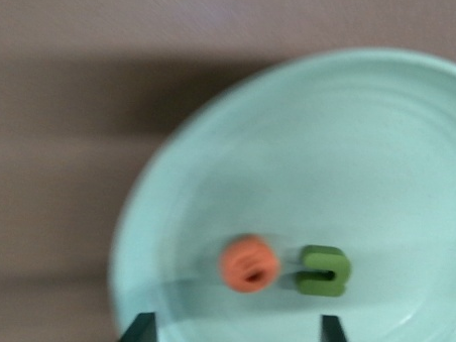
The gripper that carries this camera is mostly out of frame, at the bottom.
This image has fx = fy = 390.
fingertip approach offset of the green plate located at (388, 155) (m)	0.02
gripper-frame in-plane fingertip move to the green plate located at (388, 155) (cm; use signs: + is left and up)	(-7, 7)
